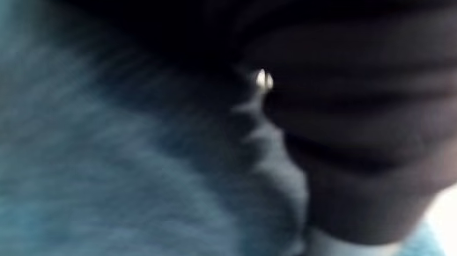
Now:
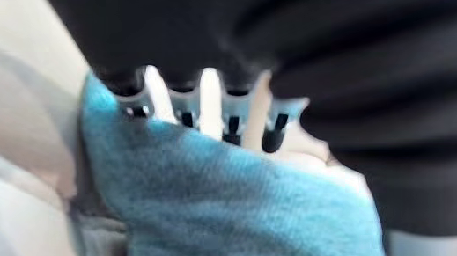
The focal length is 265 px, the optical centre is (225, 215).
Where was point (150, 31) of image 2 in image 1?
on the gripper
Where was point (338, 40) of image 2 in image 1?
on the gripper
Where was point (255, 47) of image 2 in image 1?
on the gripper
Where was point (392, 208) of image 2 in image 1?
on the gripper
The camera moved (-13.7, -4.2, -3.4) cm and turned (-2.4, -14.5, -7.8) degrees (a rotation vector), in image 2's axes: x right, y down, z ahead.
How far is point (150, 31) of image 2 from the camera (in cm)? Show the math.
In image 1: it moves with the camera, so can't triangulate
Depth ≈ 5.4 cm
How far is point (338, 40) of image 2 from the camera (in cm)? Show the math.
In image 1: it moves with the camera, so can't triangulate
Depth ≈ 4.2 cm
